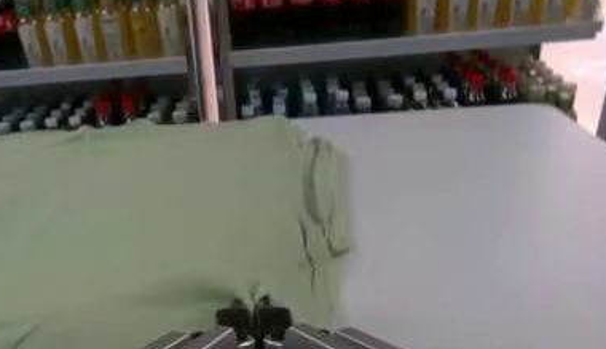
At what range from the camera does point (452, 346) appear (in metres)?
0.33

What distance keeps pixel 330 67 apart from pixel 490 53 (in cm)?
44.1

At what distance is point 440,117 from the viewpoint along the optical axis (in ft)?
2.14

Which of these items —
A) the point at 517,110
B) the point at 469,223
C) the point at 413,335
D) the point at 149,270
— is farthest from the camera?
the point at 517,110

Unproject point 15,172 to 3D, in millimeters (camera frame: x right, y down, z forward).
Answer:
(-317, -2, 549)

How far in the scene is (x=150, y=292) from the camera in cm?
35.8

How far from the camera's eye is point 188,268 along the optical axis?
384 millimetres

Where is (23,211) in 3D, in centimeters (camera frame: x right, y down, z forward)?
(-26.4, 3.4, 47.1)

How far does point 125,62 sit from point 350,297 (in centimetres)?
112.6

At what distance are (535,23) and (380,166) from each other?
3.286 ft

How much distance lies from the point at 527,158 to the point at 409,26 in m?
0.88

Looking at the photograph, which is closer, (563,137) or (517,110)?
(563,137)

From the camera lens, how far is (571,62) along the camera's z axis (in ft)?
5.99

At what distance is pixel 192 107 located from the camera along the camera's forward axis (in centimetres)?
145.9

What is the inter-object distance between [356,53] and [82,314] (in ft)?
3.63

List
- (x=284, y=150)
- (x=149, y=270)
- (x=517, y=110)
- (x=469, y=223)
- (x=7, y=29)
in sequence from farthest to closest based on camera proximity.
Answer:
(x=7, y=29), (x=517, y=110), (x=284, y=150), (x=469, y=223), (x=149, y=270)

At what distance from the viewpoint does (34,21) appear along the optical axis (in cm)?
128.1

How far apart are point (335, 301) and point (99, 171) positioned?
31.5 centimetres

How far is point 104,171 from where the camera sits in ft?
1.79

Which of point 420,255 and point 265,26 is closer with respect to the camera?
point 420,255

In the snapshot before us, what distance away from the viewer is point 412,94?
1445 mm

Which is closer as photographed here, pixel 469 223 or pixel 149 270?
pixel 149 270

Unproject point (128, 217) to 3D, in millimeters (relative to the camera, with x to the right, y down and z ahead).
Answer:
(-155, 38, 455)
